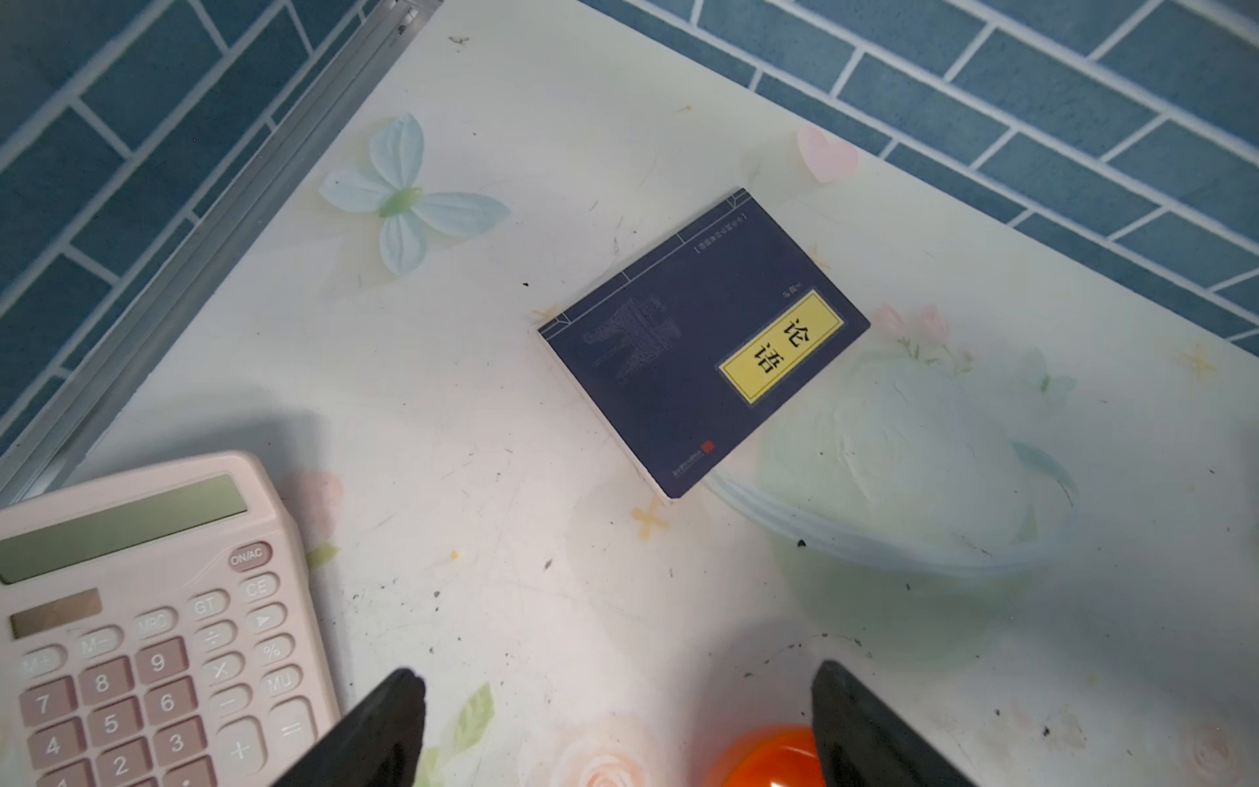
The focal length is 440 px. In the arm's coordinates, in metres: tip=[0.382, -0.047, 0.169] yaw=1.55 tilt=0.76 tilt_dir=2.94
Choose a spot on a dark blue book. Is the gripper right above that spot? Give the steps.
Dark blue book: pixel (703, 342)
Going straight down, the gripper lands at: (568, 594)
Offset right in the picture ≈ 0.081 m
Offset up in the picture ≈ 0.141 m
Picture right, in the arm's axes = (cos(yaw), sin(yaw)) = (cos(1.55), sin(1.55)) = (0.021, 1.000)
Picture up, in the arm's axes = (-sin(yaw), cos(yaw)) = (-1.000, 0.021)
Move = offset right × picture right + offset up × picture up = 0.081 × (0.021, 1.000) + 0.141 × (-1.000, 0.021) = (-0.139, 0.084) m
Target = tip + move = (0.382, -0.047) + (-0.139, 0.084) = (0.243, 0.037) m
Distance to move = √((-0.139)² + 0.084²) = 0.162 m
Lined up (within 0.02 m)? 0.162 ≥ 0.02, so no
